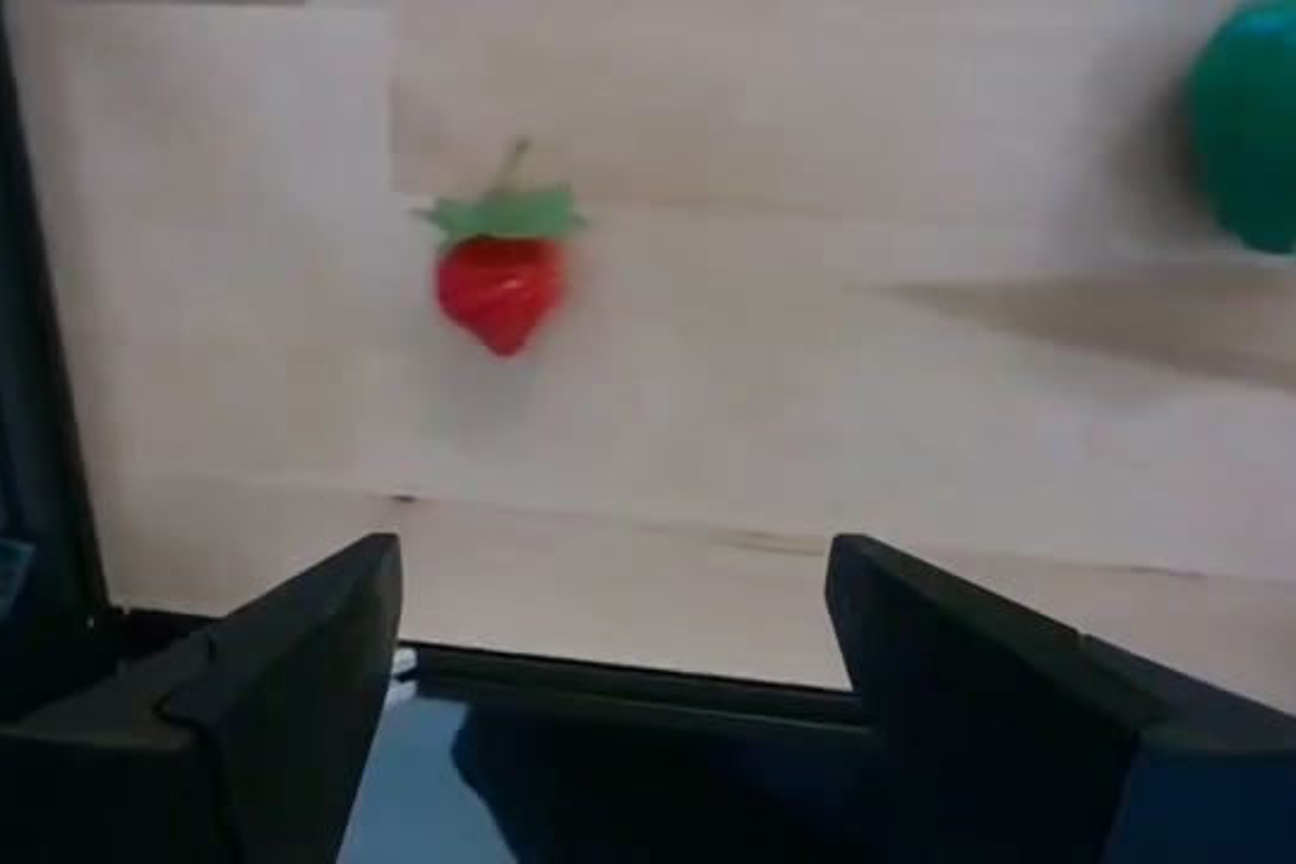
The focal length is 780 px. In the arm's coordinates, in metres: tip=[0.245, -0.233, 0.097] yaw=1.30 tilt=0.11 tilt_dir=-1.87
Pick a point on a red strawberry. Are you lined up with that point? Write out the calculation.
Red strawberry: pixel (502, 229)
Spot straight below the gripper: (644, 375)
Gap right in the image ≈ -0.035 m
Gap up in the image ≈ 0.040 m
Image right, in the arm's axes = (cos(yaw), sin(yaw)) = (cos(1.30), sin(1.30)) = (0.267, 0.964)
Image up, in the arm's axes = (-sin(yaw), cos(yaw)) = (-0.964, 0.267)
Move = gap right * image right + gap up * image up = -0.035 * (0.267, 0.964) + 0.040 * (-0.964, 0.267) = (-0.048, -0.023) m
New position = tip + move = (0.245, -0.233) + (-0.048, -0.023) = (0.197, -0.256) m
Distance to move = sqrt((-0.048)^2 + (-0.023)^2) = 0.053 m
Lined up (within 0.02 m)? 0.053 >= 0.02, so no
